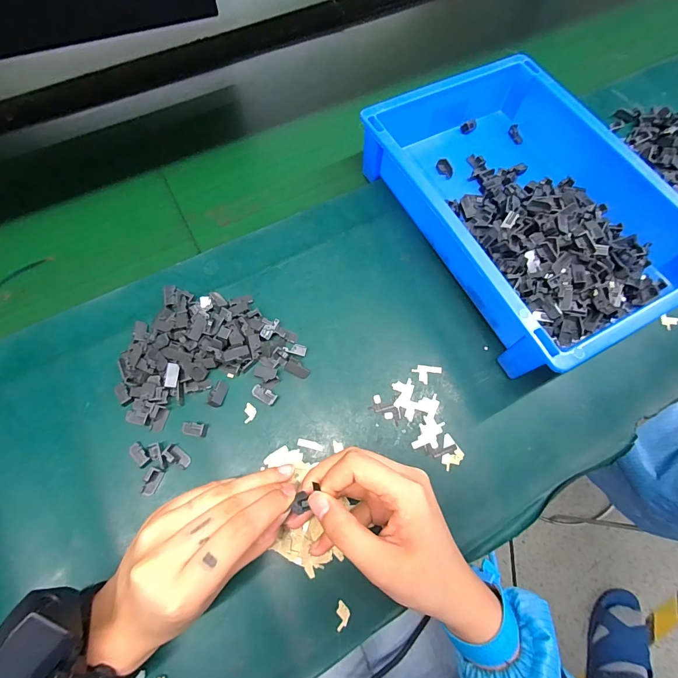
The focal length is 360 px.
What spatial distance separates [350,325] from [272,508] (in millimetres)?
179

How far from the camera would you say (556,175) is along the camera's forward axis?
39.7 centimetres

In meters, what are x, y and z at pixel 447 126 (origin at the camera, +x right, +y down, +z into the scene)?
(0.127, -0.248, 0.422)

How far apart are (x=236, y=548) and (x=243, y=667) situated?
12.9cm

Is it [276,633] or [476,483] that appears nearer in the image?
[276,633]

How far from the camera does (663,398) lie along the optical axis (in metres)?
0.331

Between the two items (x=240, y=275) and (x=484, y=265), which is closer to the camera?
(x=484, y=265)

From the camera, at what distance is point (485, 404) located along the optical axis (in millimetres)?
327

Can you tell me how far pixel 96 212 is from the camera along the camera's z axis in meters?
0.388

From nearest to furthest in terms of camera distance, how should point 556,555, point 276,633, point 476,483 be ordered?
1. point 276,633
2. point 476,483
3. point 556,555

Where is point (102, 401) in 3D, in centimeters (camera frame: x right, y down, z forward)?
(-20.4, 5.4, 31.3)

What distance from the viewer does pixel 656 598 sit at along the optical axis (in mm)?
876

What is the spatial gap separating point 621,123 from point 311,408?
19.92 inches

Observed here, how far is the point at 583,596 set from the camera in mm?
880

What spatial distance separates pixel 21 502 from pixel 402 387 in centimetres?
32.2

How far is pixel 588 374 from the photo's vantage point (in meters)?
0.341

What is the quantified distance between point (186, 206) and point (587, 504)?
1.152m

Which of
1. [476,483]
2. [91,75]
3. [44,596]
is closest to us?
[44,596]

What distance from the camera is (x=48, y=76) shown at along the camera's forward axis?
443 mm

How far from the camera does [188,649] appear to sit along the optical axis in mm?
259

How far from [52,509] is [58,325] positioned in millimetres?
161

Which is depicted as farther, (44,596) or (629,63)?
(629,63)

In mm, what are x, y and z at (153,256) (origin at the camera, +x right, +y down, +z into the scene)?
(-189, -84, 368)
